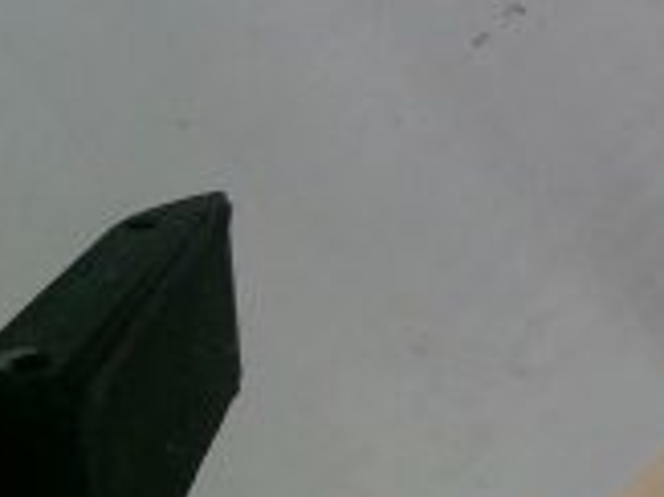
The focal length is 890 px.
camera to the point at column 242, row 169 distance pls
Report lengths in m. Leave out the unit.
0.235
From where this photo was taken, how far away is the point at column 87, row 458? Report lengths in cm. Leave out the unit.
7.1
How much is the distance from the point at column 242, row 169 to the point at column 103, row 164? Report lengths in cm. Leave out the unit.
3.6
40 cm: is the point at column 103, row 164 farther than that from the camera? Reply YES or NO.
NO.
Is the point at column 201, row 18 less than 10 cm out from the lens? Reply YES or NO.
NO.
